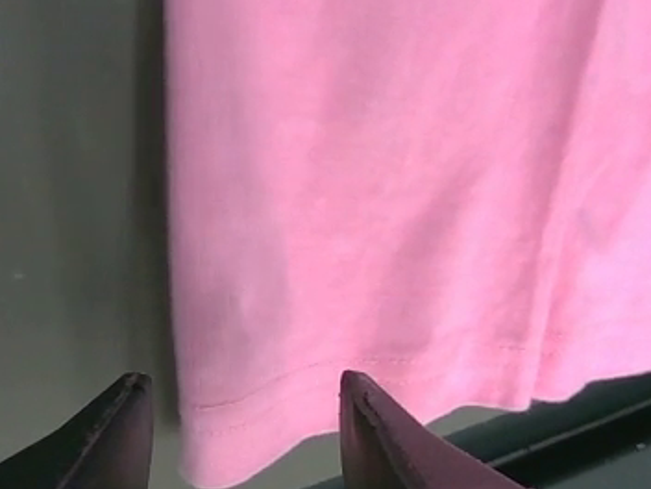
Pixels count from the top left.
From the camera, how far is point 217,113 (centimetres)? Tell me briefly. 15.9 centimeters.
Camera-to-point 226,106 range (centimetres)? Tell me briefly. Around 16.0 centimeters.
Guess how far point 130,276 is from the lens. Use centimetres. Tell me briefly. 16.6 centimeters.
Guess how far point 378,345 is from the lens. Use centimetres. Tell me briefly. Roughly 20.3 centimeters from the viewpoint.
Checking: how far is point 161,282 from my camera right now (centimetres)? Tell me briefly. That's 17.0 centimeters.
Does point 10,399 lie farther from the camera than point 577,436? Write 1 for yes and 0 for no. 0
